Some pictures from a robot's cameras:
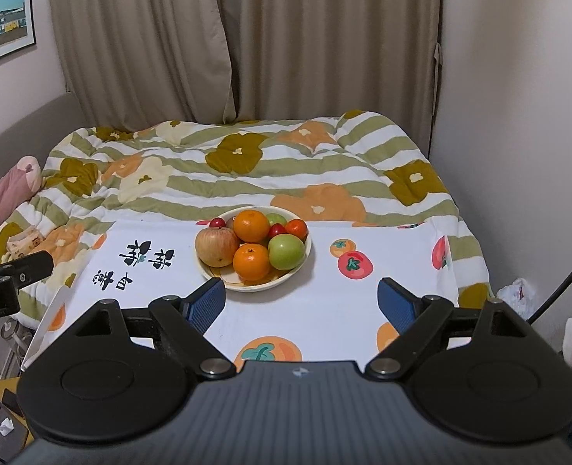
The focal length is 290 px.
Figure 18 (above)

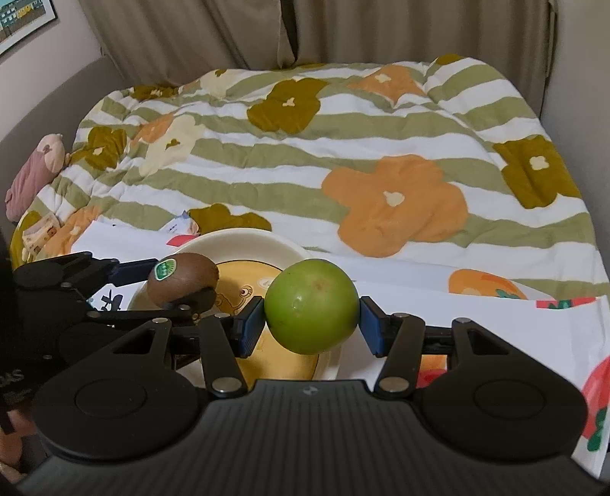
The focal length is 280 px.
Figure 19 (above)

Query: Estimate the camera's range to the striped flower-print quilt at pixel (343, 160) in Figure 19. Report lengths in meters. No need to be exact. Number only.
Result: 0.60
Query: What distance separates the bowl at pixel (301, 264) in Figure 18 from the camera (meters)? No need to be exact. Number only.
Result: 0.43
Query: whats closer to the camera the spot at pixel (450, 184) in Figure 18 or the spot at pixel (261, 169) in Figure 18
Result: spot at pixel (261, 169) in Figure 18
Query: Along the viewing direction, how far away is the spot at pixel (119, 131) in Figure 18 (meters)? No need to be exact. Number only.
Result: 1.46
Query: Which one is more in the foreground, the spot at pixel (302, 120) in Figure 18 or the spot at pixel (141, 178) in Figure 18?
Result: spot at pixel (141, 178) in Figure 18
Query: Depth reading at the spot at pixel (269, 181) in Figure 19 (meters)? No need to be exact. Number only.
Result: 0.62
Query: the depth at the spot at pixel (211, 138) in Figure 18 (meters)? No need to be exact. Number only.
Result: 1.24
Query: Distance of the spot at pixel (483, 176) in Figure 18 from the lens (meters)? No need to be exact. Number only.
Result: 0.90
